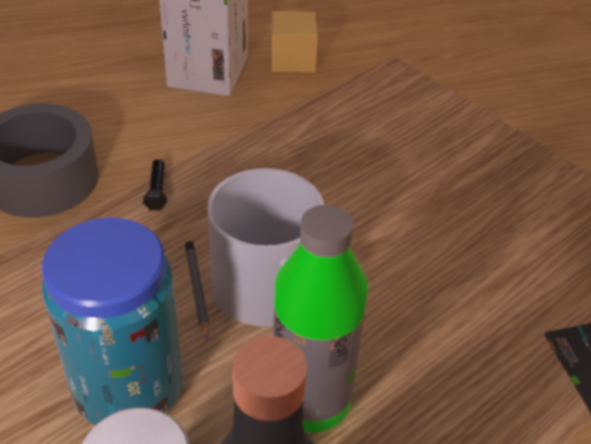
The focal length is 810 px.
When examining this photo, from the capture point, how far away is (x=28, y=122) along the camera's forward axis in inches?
29.29

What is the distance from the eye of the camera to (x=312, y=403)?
540 mm

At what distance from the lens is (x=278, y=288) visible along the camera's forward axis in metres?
0.492

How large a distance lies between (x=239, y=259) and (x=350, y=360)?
116mm

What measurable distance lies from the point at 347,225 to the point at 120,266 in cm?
14.0

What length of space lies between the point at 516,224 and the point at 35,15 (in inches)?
23.73

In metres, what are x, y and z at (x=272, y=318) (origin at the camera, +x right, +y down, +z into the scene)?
(-0.018, 0.075, 0.626)

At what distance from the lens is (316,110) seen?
836 mm

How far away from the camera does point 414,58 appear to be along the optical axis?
91.2 centimetres

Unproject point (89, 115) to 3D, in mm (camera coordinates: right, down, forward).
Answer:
(-208, -108, 817)

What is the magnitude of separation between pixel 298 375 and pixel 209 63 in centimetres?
55.6

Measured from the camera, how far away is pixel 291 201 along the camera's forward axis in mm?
646

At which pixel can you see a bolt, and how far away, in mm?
(156, 185), 722 mm

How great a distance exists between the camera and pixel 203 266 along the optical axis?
0.675m

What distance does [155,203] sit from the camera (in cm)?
71.3
